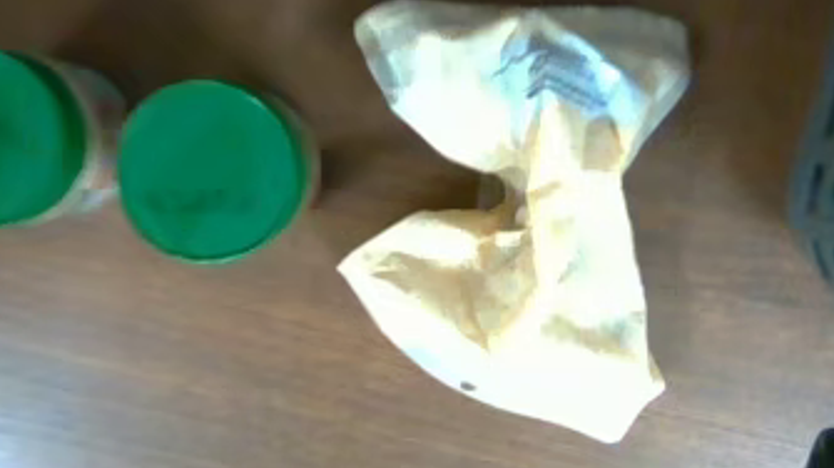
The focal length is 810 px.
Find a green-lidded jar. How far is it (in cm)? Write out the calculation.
Position in the image: (217, 160)
Endpoints: (217, 83), (217, 262)
Apparent size = 262 − 83 = 179 px
Real size ≈ 6.4 cm
Distance = focal length × real size / apparent size = 810 × 6.4 / 179 = 29.0 cm
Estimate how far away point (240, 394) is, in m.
0.38
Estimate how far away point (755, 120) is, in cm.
36.1
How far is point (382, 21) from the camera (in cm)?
32.5
